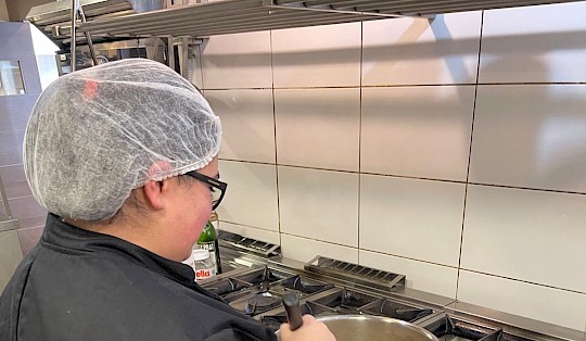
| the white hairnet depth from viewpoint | 89.8 cm |
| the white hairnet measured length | 28.1 cm |
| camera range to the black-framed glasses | 98.3 cm |
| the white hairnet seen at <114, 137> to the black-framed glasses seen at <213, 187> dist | 17.2 cm |
